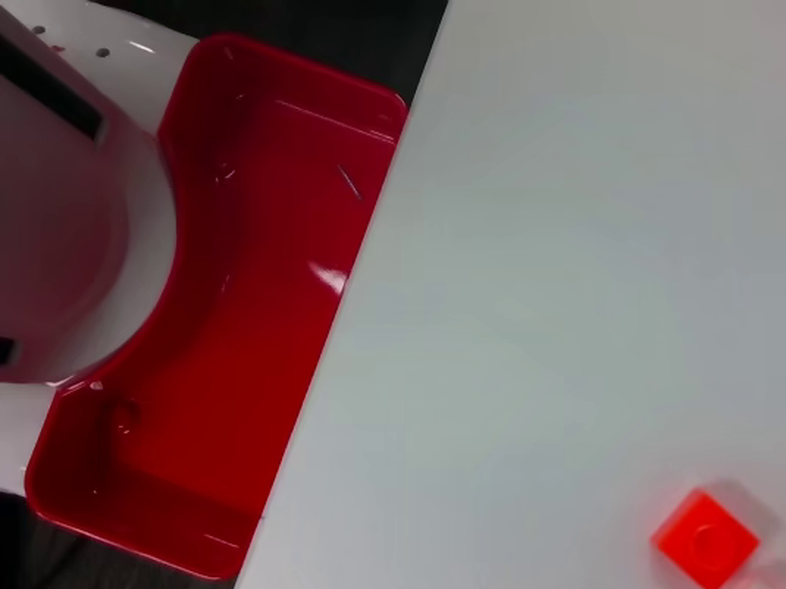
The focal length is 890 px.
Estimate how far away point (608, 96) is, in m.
0.202
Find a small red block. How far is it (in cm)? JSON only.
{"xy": [702, 539], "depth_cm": 18.5}
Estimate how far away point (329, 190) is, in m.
0.697
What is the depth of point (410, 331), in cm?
19.9
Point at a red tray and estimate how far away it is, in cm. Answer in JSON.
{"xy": [157, 454], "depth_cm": 68.9}
